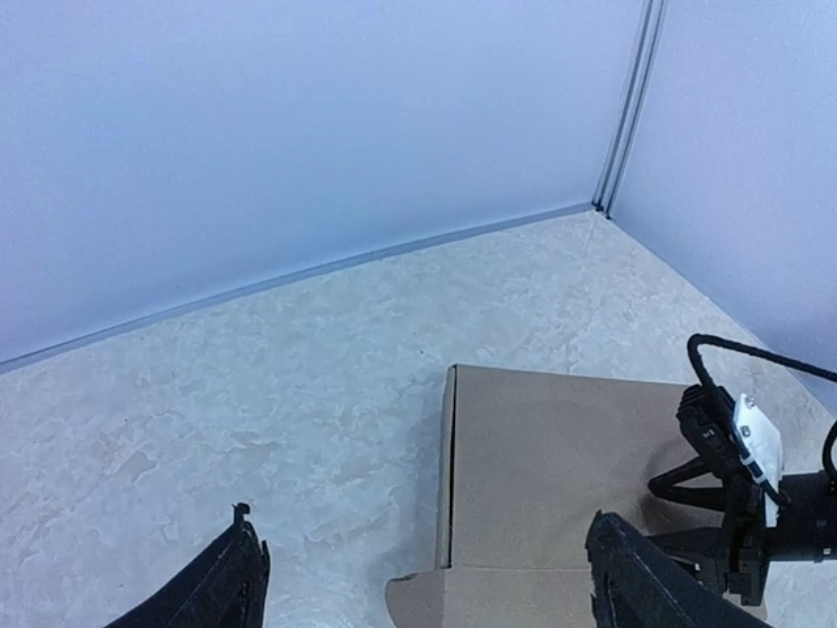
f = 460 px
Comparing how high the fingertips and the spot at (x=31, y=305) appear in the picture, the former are lower.
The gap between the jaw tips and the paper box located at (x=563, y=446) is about 27.5 cm.
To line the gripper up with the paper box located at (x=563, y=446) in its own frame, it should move 11.2 cm right and 15.5 cm down.
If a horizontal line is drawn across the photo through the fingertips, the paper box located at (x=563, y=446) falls above it.
